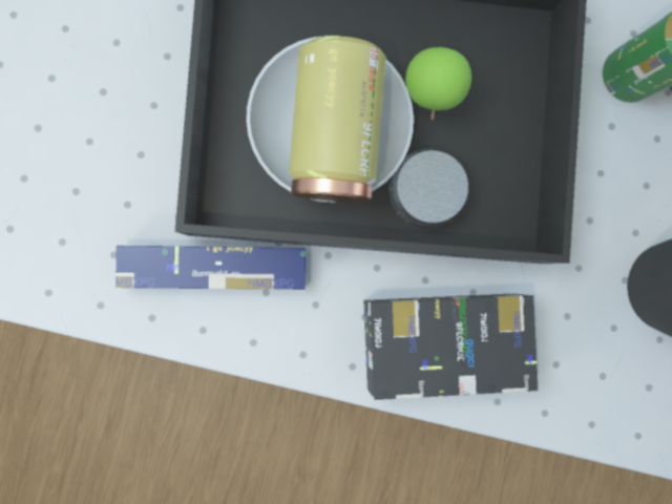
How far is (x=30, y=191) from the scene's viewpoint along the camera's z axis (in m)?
0.683

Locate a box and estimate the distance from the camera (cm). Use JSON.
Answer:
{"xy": [210, 267], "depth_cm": 65.8}

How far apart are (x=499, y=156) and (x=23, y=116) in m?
0.527

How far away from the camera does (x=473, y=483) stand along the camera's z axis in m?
1.558

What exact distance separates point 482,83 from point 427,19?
0.095 meters

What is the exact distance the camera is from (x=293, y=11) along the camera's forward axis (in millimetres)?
707

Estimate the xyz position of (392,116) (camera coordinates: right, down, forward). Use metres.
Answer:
(0.061, -0.148, 0.688)

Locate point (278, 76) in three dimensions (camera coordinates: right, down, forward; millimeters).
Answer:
(-61, -188, 675)

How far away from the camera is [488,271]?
28.26 inches

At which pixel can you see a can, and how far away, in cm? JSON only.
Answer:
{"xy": [429, 188], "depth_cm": 67.7}

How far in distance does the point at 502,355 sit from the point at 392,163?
0.231m

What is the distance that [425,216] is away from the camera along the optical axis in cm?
67.6

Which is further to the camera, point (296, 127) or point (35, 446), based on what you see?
point (35, 446)

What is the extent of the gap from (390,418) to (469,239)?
93.4 cm

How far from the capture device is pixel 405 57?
715 millimetres

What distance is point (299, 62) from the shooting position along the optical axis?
1.969ft

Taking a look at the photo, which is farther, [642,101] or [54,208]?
[642,101]

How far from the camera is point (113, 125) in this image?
69.2 centimetres

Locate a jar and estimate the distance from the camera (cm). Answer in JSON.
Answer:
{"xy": [336, 120], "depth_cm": 57.3}

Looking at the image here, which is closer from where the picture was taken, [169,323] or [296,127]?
[296,127]
